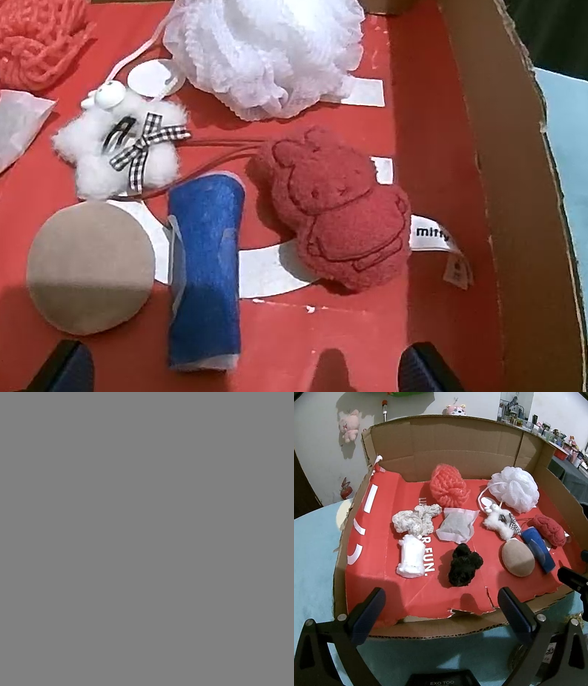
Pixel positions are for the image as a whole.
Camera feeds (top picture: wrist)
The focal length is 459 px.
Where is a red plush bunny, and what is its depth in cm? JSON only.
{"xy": [336, 216], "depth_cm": 15.2}
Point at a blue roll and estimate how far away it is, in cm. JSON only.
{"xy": [204, 283], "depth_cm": 15.5}
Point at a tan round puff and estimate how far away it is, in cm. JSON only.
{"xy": [90, 267], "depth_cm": 16.7}
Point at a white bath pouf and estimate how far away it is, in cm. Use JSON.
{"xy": [269, 26], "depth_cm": 17.4}
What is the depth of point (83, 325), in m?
0.158
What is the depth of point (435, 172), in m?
0.183
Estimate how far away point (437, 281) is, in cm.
16.4
